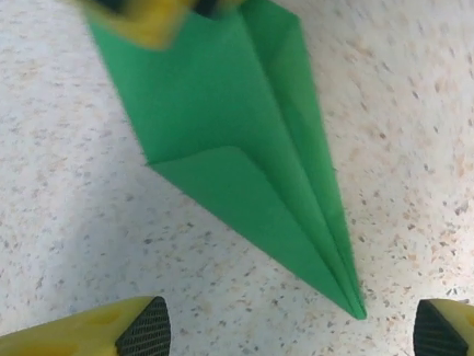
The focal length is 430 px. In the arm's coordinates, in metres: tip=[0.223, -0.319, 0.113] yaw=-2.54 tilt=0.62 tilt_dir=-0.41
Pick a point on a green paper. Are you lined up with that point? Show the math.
Green paper: at (222, 108)
Spot straight below the gripper: (374, 249)
Error right in the picture ≈ -0.067 m
Error up in the picture ≈ 0.064 m
Picture right, in the arm's axes = (cos(yaw), sin(yaw)) = (cos(-2.54), sin(-2.54)) = (-0.824, -0.566)
Picture up, in the arm's axes = (-sin(yaw), cos(yaw)) = (0.566, -0.824)
Move = error right × picture right + error up × picture up = -0.067 × (-0.824, -0.566) + 0.064 × (0.566, -0.824) = (0.091, -0.015) m
Goal = tip + move = (0.223, -0.319) + (0.091, -0.015) = (0.314, -0.334) m
Length of the move = √(0.091² + (-0.015)²) = 0.092 m
Lined up (within 0.02 m)? 0.092 ≥ 0.02, so no
